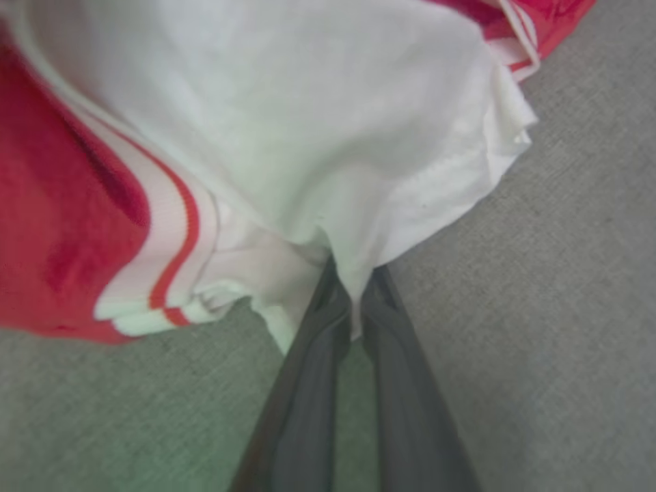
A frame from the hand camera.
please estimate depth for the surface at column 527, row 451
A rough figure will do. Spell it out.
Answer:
nine centimetres
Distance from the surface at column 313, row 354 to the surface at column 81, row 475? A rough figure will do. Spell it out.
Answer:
seven centimetres
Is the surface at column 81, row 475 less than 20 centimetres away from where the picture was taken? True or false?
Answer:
true
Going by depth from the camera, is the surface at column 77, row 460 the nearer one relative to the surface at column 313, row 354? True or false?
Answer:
false
